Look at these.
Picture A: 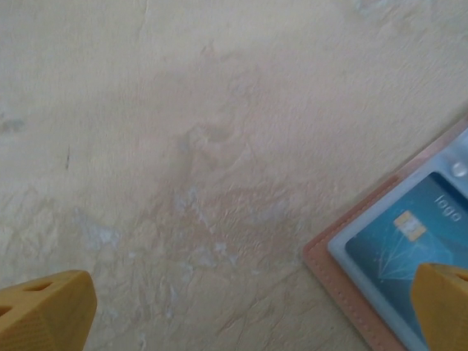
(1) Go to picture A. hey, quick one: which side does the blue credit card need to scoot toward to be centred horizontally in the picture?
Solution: left
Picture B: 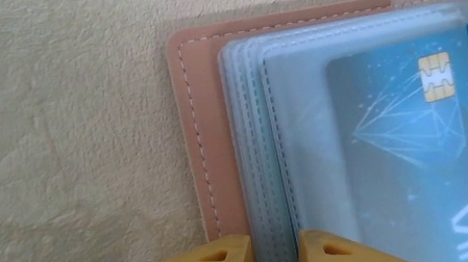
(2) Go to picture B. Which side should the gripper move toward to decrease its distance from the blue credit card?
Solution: right
